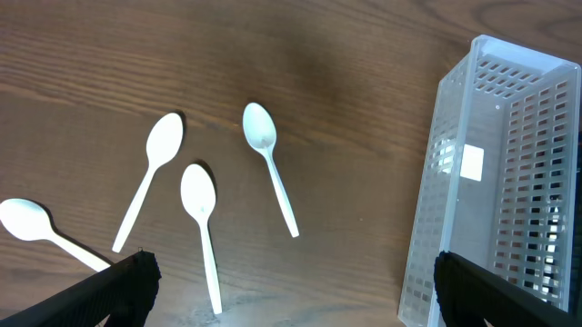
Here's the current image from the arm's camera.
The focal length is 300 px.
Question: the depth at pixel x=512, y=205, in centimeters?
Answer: 36.1 cm.

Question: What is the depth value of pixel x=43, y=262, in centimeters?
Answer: 31.9 cm.

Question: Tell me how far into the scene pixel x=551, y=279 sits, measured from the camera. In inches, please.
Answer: 11.4 in.

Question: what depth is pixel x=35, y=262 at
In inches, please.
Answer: 12.5 in.

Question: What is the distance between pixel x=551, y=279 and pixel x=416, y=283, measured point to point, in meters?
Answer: 0.125 m.

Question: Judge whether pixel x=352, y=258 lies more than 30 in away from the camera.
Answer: Nope.

